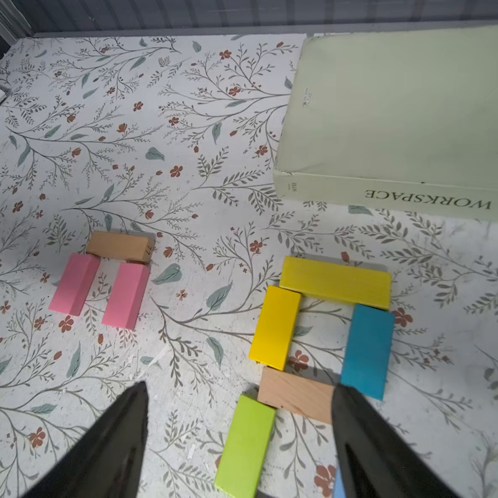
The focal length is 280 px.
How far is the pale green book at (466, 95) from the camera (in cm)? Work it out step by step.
Real size ≈ 17.8 cm
Opposite edges: (466, 27), (466, 218)
Size in the image = 218 - 27 = 191 px
Distance from the camera = focal length · real size / size in the image = 280 · 17.8 / 191 = 26.1 cm
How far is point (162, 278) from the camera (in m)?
0.30
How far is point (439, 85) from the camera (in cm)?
26.0
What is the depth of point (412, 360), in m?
0.22
